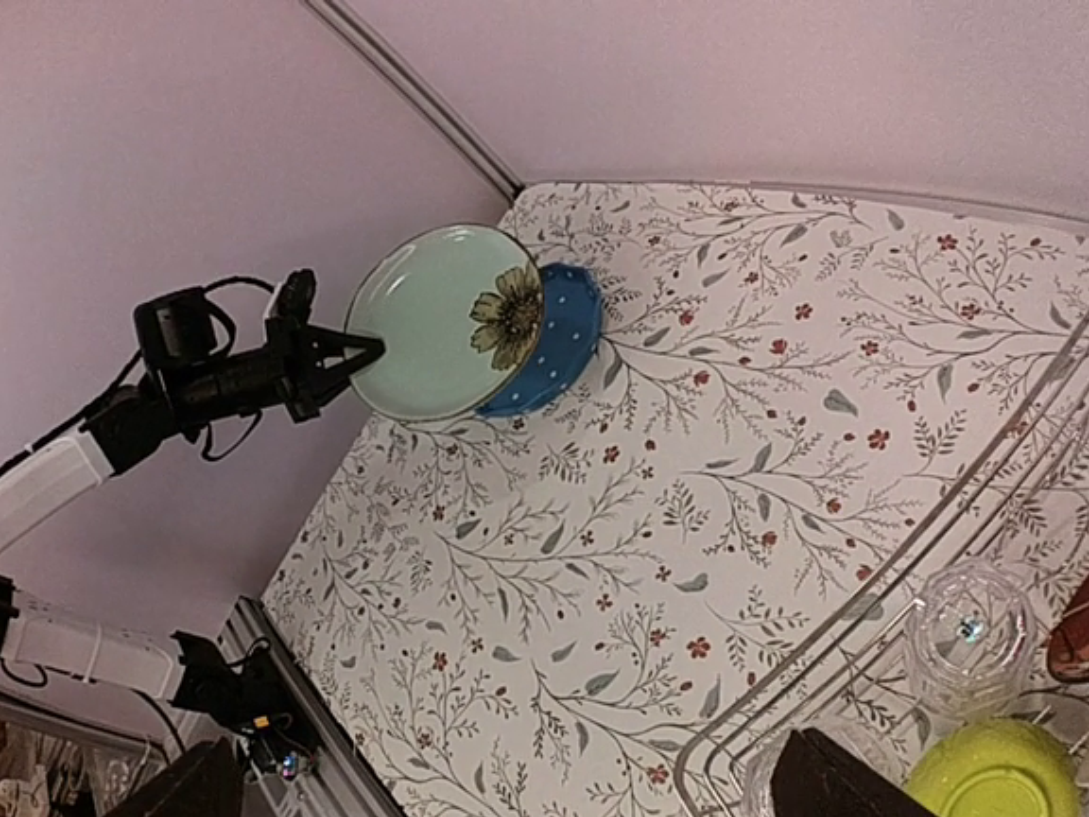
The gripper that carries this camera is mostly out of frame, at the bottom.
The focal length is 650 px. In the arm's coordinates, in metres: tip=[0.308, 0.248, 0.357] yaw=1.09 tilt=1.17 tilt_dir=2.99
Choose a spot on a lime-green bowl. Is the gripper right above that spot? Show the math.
Lime-green bowl: at (997, 780)
Spot straight below the gripper: (851, 790)
Error right in the image: about 0.087 m
Error up in the image: about -0.018 m
Image right, in the arm's axes = (cos(yaw), sin(yaw)) = (cos(1.09), sin(1.09)) = (0.462, 0.887)
Image up, in the arm's axes = (-sin(yaw), cos(yaw)) = (-0.887, 0.462)
Move = error right * image right + error up * image up = 0.087 * (0.462, 0.887) + (-0.018) * (-0.887, 0.462) = (0.056, 0.069) m
Goal = tip + move = (0.308, 0.248) + (0.056, 0.069) = (0.364, 0.317) m
Length of the move = sqrt(0.056^2 + 0.069^2) = 0.089 m
Lined up (within 0.02 m)? 0.089 >= 0.02, so no
